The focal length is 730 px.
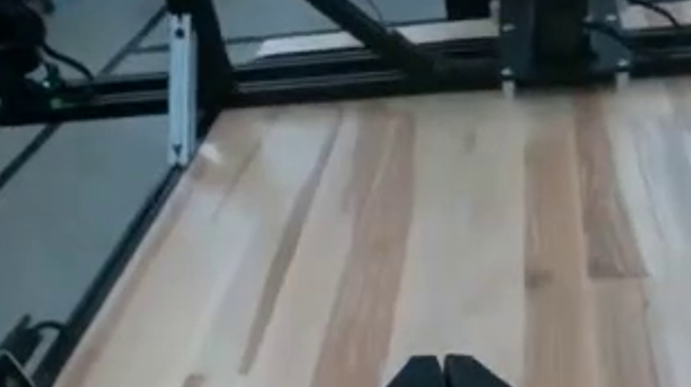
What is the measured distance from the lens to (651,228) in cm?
52.5

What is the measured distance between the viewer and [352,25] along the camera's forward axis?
0.743 m

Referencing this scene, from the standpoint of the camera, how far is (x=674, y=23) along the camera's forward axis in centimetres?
76.1

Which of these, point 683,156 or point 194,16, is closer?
point 683,156

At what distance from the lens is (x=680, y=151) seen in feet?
1.965

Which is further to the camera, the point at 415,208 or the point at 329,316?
the point at 415,208

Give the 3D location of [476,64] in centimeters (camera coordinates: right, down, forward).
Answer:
(13.2, -12.9, 74.7)

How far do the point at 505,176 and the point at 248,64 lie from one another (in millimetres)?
381

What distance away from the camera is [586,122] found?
2.176 ft

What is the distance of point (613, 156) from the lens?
2.005 feet

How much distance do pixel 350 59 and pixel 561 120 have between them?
0.254 metres

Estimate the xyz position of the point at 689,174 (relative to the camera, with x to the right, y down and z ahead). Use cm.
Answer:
(27.3, -1.5, 57.0)

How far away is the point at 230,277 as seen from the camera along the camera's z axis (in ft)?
1.872

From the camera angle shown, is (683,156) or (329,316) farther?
(683,156)

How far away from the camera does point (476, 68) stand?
743 mm

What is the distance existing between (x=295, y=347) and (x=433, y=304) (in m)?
0.099

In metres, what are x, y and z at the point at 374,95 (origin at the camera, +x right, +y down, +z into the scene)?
(0.032, -0.101, 0.780)

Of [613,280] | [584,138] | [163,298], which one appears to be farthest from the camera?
[584,138]

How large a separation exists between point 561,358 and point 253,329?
0.700 feet

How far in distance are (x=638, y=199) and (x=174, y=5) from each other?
0.480 meters

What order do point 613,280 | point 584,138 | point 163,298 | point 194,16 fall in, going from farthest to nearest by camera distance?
point 194,16 > point 584,138 > point 163,298 > point 613,280

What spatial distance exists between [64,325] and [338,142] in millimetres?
303

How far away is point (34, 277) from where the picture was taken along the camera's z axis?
2.053 m
